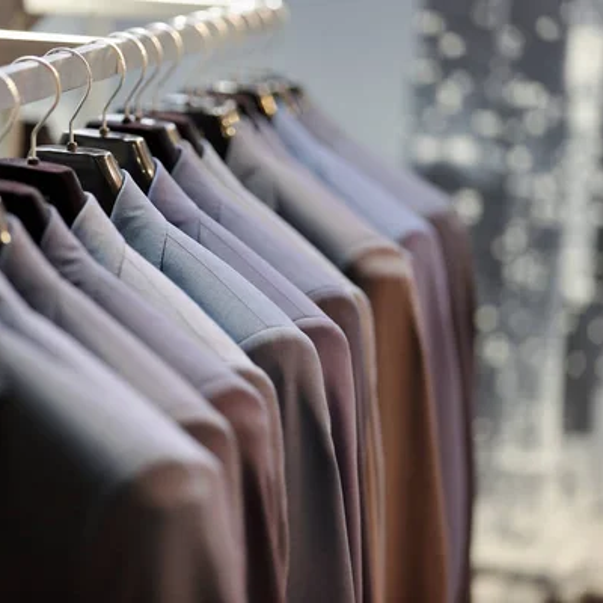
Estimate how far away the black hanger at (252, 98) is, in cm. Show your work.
Endpoints: (214, 83), (276, 113)
Physical size: about 5.7 cm
Apparent size = sqrt((276 - 214)^2 + (113 - 83)^2) = 69 px
Focal length: about 2140 px
Distance = focal length * physical size / apparent size = 2140 * 5.7 / 69 = 176.8 cm
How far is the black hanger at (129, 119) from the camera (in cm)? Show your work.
Endpoints: (146, 34), (169, 171)
Physical size: about 9.3 cm
Apparent size = sqrt((169 - 146)^2 + (171 - 34)^2) = 139 px
Distance = focal length * physical size / apparent size = 2140 * 9.3 / 139 = 143.2 cm
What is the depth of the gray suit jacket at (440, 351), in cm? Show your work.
Endpoints: (279, 103), (465, 602)
Physical size: about 42.6 cm
Apparent size = sqrt((465 - 279)^2 + (602 - 103)^2) = 533 px
Distance = focal length * physical size / apparent size = 2140 * 42.6 / 533 = 171.0 cm
